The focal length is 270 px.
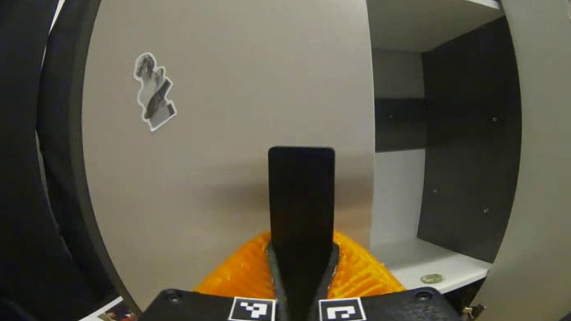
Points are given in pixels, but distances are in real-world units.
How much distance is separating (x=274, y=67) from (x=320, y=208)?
113mm

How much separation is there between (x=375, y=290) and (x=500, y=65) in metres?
0.336

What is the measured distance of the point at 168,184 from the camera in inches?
7.25

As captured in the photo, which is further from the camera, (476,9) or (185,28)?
(476,9)

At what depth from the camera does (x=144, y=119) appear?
0.175 m

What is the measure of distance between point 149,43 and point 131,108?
0.059 meters

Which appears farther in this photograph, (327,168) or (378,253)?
(378,253)

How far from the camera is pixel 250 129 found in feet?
0.587

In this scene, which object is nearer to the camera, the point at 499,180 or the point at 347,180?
the point at 347,180

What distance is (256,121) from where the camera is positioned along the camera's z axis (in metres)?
0.178

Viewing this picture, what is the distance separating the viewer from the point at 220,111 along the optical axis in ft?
0.578

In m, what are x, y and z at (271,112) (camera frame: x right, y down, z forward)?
(-0.010, -0.037, 0.177)

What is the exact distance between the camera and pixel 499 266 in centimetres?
23.3

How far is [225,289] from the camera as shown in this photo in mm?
93

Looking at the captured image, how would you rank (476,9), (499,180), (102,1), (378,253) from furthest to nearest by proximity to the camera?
(378,253) → (499,180) → (476,9) → (102,1)

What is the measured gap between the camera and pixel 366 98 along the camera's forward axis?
17.6 cm

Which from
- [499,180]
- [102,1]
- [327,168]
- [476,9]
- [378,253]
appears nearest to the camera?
[327,168]

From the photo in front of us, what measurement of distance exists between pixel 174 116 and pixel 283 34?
0.104 m

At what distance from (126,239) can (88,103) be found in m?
0.133

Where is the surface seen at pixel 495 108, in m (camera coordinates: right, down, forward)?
(0.278, -0.064, 0.261)

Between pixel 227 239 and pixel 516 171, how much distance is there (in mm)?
329

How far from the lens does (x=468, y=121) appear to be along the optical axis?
1.069ft

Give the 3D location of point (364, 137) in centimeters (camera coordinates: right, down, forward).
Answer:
(5.6, -1.8, 18.1)
